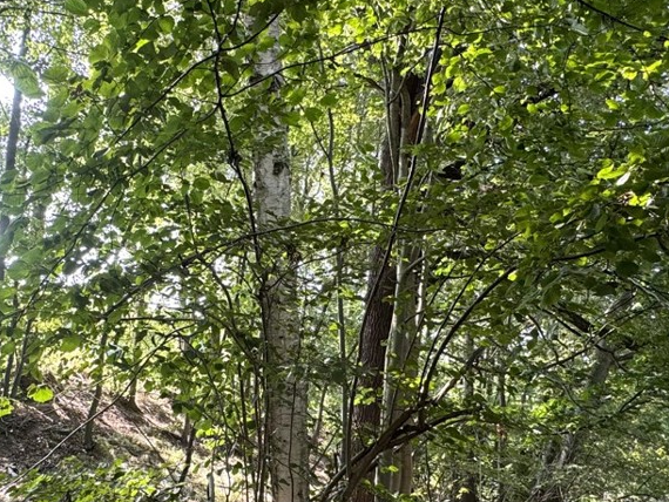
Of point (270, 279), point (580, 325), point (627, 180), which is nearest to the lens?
point (627, 180)

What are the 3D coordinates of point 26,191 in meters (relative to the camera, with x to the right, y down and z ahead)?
(-0.87, -0.16, 1.69)

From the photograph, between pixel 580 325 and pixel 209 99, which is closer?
pixel 209 99

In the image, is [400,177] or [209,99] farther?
[400,177]

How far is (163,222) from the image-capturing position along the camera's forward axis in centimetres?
264

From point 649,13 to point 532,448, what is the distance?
426 cm

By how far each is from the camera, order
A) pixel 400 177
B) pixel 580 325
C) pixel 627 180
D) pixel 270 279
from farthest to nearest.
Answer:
pixel 580 325 → pixel 400 177 → pixel 270 279 → pixel 627 180

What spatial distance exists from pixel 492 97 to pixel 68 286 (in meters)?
1.91

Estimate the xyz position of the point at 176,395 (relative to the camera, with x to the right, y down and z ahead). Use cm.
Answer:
(-75, 68, 278)

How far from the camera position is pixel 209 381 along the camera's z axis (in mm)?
2646

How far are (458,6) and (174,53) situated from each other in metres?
1.46

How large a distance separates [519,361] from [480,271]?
1.32m

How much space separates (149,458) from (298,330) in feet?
17.1

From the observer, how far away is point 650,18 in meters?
2.11

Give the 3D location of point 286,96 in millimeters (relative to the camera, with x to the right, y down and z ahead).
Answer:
(-195, -525, 2309)

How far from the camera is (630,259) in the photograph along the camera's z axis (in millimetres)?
1567

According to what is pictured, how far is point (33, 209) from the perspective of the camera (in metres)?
1.76

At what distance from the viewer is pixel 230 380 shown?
2766 millimetres

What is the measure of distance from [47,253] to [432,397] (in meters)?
1.71

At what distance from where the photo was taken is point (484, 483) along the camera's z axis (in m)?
7.07

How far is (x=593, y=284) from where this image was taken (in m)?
1.72

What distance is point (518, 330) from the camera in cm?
251
